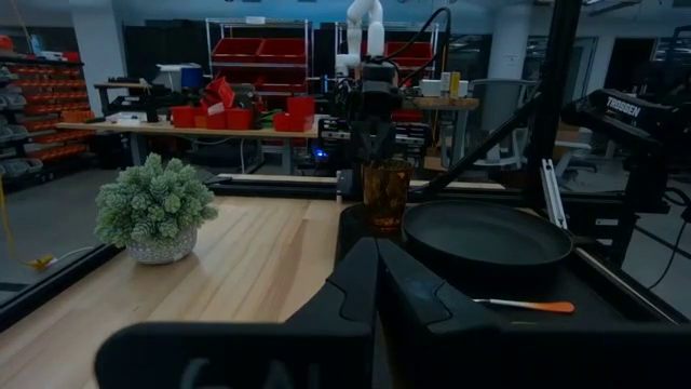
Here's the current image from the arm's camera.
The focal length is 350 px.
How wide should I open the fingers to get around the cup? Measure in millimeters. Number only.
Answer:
75
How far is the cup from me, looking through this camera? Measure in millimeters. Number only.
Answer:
600
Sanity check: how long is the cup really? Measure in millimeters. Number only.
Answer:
130
